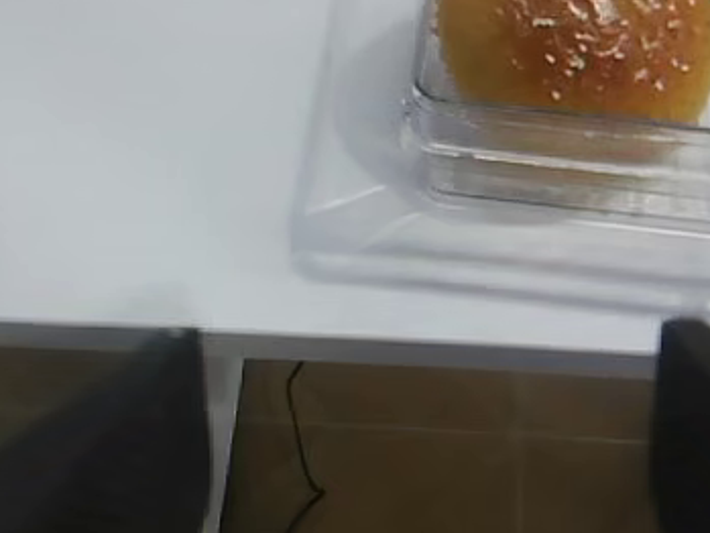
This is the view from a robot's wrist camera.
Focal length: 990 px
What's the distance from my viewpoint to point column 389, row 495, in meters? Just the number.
1.053
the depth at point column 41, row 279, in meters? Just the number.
0.294
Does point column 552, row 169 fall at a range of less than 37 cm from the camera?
yes
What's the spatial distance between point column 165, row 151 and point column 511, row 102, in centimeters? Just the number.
11.1
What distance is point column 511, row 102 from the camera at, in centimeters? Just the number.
27.7
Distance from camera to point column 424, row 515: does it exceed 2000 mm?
no
